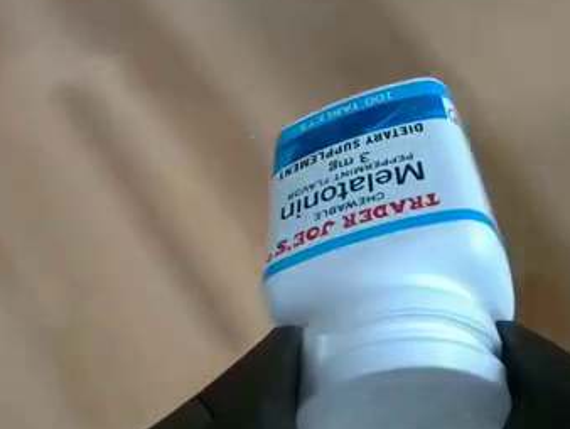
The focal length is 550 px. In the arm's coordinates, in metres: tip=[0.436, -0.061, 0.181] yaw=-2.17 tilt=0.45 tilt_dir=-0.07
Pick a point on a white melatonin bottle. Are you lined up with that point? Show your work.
White melatonin bottle: pixel (376, 227)
Spot straight below the gripper: (400, 345)
Error right in the image ≈ -0.004 m
Error up in the image ≈ 0.023 m
Image right, in the arm's axes = (cos(yaw), sin(yaw)) = (cos(-2.17), sin(-2.17)) = (-0.564, -0.826)
Image up, in the arm's axes = (-sin(yaw), cos(yaw)) = (0.826, -0.564)
Move = error right × image right + error up × image up = -0.004 × (-0.564, -0.826) + 0.023 × (0.826, -0.564) = (0.021, -0.010) m
Target = tip + move = (0.436, -0.061) + (0.021, -0.010) = (0.457, -0.071) m
Length of the move = √(0.021² + (-0.010)²) = 0.023 m
Lined up (within 0.02 m)? 0.023 ≥ 0.02, so no
